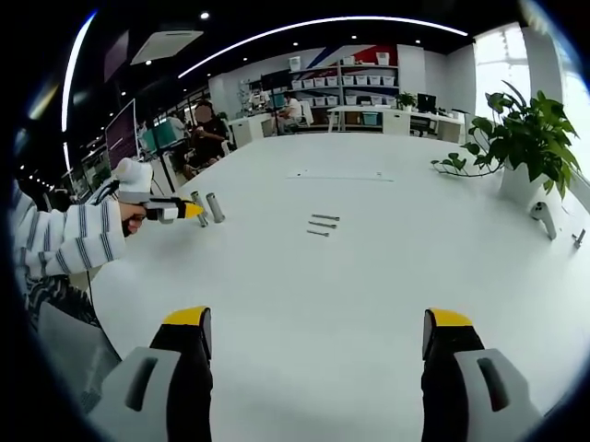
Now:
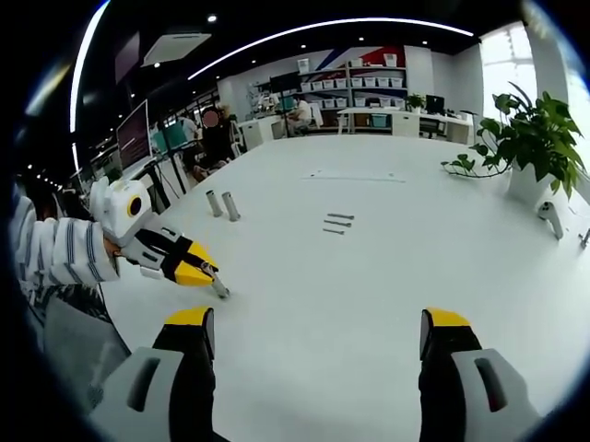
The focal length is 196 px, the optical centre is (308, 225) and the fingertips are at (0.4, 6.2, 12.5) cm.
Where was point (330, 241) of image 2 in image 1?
[317, 242]
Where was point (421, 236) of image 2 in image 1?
[410, 237]
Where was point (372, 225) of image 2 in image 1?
[360, 225]
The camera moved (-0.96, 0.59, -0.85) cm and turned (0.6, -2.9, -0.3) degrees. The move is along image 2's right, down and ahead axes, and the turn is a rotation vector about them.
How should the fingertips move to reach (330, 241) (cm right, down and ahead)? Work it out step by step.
In image 1: (317, 242)
Lens distortion: small
Corrected for the turn = (317, 242) rotated by (-0.6, 2.9, 0.3) degrees = (327, 244)
Disparity in x = 327 - 330 = -3 px, too small to triangulate
Depth by eye ~ 31.7 cm
Right of the camera = (x - centre x) * depth / focal length = (330 - 308) * 31.7 / 196 = 3.6 cm
Down from the camera = (y - centre y) * depth / focal length = (241 - 225) * 31.7 / 196 = 2.6 cm
Offset = (right, down, depth) - fingertips = (3.6, 2.6, 31.7) - (0.4, 6.2, 12.5) = (3.2, -3.6, 19.2) cm
Would the fingertips close on that exact spot? no
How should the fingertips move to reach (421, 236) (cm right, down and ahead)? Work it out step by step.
In image 1: (410, 237)
Lens distortion: too large to triangulate
Depth by eye ~ 29.1 cm
Right of the camera ~ 19.2 cm
Down from the camera ~ 1.8 cm
Offset = (right, down, depth) - fingertips = (19.2, 1.8, 29.1) - (0.4, 6.2, 12.5) = (18.8, -4.4, 16.6) cm
Would the fingertips close on that exact spot? no
